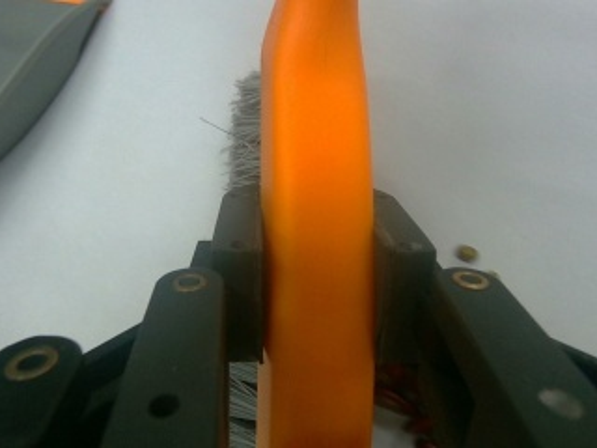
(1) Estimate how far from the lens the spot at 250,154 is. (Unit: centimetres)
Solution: 14.3 centimetres
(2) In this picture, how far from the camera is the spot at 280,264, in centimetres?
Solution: 8.0 centimetres
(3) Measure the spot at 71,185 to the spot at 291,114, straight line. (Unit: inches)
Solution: 5.3 inches
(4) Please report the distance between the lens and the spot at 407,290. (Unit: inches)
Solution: 3.1 inches
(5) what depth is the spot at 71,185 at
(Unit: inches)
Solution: 6.7 inches
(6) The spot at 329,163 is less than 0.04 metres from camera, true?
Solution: Nope
